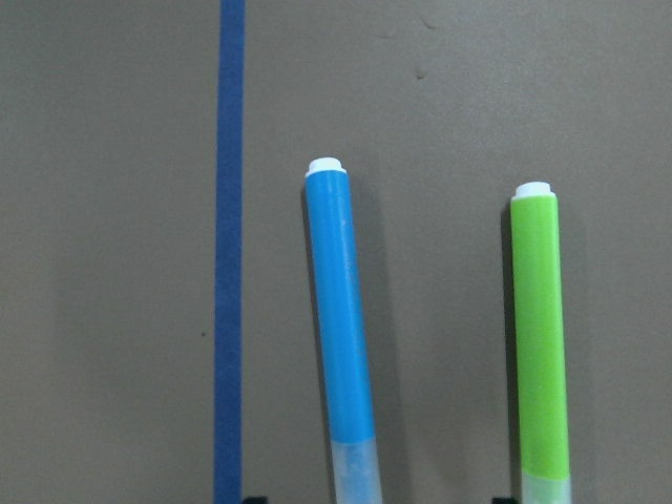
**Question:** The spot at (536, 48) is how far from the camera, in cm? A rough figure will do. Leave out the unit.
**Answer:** 19

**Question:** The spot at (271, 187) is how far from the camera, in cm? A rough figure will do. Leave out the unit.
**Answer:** 19

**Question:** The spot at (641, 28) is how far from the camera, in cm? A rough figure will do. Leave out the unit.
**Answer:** 19

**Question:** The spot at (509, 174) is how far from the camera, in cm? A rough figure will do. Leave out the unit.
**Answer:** 18

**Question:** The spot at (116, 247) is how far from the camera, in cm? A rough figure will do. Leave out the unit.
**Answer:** 19

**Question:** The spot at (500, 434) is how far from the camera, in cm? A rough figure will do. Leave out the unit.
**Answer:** 17

